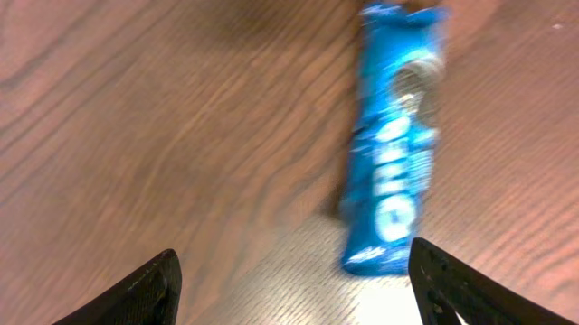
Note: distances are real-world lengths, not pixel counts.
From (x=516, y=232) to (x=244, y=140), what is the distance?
22.0 centimetres

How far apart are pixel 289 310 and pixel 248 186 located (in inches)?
4.02

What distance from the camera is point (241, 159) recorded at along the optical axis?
218mm

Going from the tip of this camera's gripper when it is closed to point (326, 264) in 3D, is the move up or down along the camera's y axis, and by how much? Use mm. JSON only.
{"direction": "down", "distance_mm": 43}

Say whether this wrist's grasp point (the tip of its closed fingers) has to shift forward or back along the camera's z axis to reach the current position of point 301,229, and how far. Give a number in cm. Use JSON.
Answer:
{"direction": "forward", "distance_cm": 12.5}

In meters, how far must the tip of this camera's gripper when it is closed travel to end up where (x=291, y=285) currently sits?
0.144

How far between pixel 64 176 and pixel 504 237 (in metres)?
0.346

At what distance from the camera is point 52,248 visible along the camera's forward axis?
23.9 centimetres

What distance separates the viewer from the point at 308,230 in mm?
220

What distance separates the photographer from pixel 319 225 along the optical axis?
218 millimetres

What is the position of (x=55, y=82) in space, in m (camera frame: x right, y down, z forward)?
(-0.178, -0.061, 0.224)

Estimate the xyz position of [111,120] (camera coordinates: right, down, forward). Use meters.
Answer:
(-0.134, -0.031, 0.223)

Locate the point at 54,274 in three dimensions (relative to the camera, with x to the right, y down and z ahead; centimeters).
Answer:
(-19.3, 9.5, 24.2)

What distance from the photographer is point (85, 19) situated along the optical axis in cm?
21.7

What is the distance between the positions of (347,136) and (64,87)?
21.9 cm

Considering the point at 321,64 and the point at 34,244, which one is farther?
the point at 34,244

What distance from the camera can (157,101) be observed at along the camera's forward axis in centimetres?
21.9

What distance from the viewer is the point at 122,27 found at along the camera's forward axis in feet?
0.706

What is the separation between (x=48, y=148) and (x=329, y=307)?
253 millimetres

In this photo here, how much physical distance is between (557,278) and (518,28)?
19.2cm

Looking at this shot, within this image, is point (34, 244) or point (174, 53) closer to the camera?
point (174, 53)

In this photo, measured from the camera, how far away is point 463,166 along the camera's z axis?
219mm

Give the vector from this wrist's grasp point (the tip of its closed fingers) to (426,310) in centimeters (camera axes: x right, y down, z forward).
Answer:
(4.1, 0.9, -1.0)

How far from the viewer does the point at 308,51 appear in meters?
0.206
